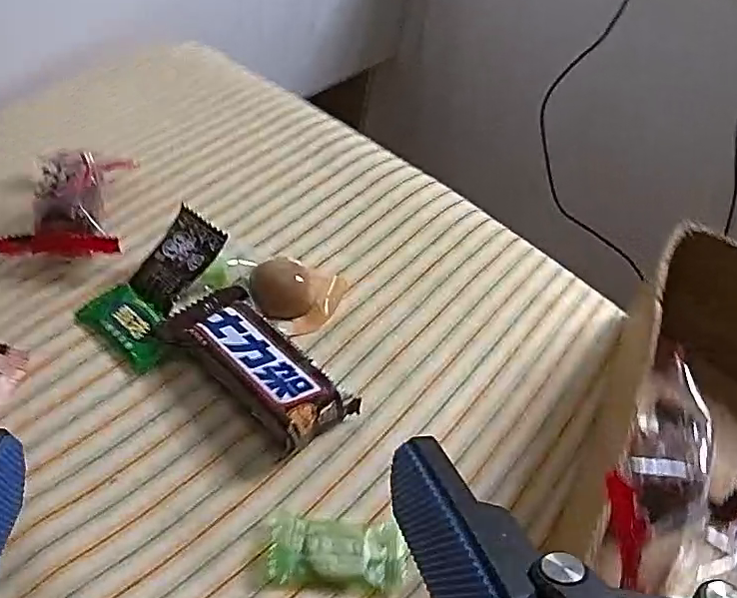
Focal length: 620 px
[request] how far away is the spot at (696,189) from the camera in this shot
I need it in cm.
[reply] 52.3
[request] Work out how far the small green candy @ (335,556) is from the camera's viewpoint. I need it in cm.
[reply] 19.4
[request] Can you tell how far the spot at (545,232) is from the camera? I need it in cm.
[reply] 64.7
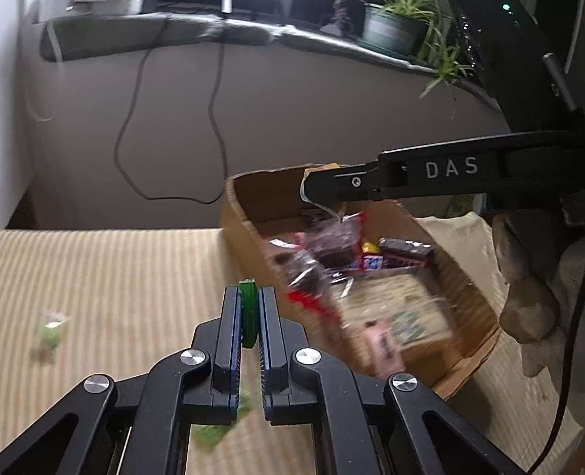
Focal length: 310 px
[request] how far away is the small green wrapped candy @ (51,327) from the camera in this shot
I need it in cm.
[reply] 18.4
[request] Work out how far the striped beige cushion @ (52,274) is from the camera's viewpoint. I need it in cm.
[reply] 21.7
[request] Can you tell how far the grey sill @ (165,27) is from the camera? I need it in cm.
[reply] 39.6
